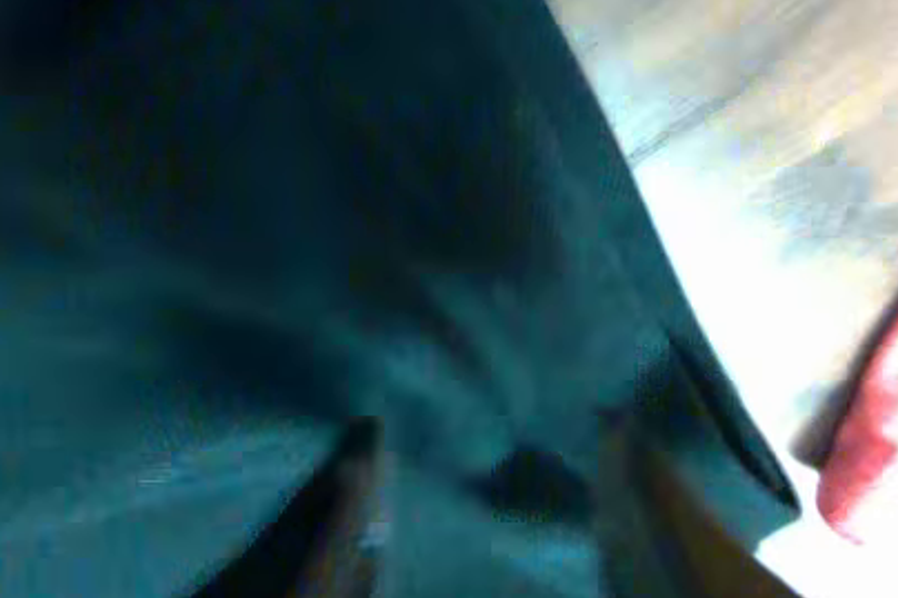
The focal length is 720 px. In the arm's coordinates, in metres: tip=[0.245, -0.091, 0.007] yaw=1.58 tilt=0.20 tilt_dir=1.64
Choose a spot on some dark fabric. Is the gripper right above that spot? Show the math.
Dark fabric: at (212, 210)
Spot straight below the gripper: (461, 386)
Gap right in the image ≈ -0.033 m
Gap up in the image ≈ 0.032 m
Image right, in the arm's axes = (cos(yaw), sin(yaw)) = (cos(1.58), sin(1.58)) = (-0.009, 1.000)
Image up, in the arm's axes = (-sin(yaw), cos(yaw)) = (-1.000, -0.009)
Move = gap right × image right + gap up × image up = -0.033 × (-0.009, 1.000) + 0.032 × (-1.000, -0.009) = (-0.032, -0.033) m
Goal = tip + move = (0.245, -0.091) + (-0.032, -0.033) = (0.213, -0.124) m
Distance to move = √((-0.032)² + (-0.033)²) = 0.046 m
Lined up (within 0.02 m)? 0.046 ≥ 0.02, so no
